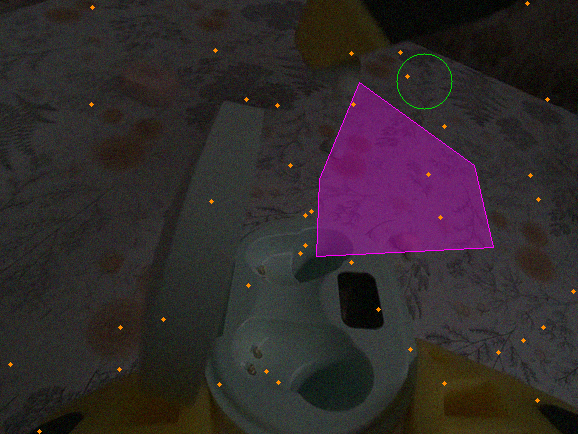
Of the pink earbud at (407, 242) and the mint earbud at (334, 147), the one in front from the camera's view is the pink earbud.
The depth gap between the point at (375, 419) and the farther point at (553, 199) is 383 millimetres.
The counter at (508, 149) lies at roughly 494 millimetres from the camera.
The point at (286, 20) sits 616 millimetres from the camera.
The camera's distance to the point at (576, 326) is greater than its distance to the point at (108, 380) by 86 millimetres.
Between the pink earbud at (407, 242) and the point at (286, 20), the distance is 428 millimetres.
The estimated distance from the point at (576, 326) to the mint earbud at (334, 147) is 270 millimetres.
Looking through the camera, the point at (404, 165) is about 438 millimetres away.
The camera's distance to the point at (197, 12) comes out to 582 millimetres.
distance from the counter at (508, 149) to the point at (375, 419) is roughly 514 millimetres
